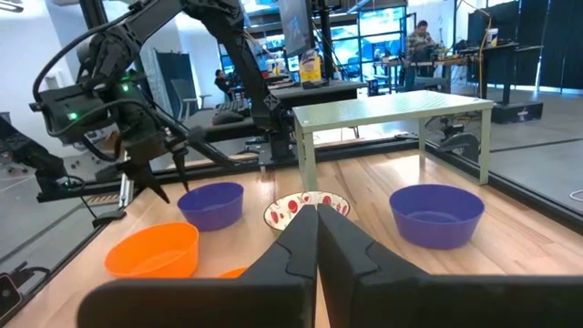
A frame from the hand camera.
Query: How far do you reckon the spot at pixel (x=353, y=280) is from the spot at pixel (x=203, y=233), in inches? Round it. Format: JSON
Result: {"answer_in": 18}
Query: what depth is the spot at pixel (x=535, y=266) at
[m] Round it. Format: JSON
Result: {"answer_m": 0.33}
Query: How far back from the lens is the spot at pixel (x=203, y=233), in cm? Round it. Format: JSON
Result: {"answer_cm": 50}
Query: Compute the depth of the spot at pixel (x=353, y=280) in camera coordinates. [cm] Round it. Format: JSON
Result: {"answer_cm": 6}
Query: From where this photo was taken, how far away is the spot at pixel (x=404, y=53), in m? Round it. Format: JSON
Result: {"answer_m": 4.26}
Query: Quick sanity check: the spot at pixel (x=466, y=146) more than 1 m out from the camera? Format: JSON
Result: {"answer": false}
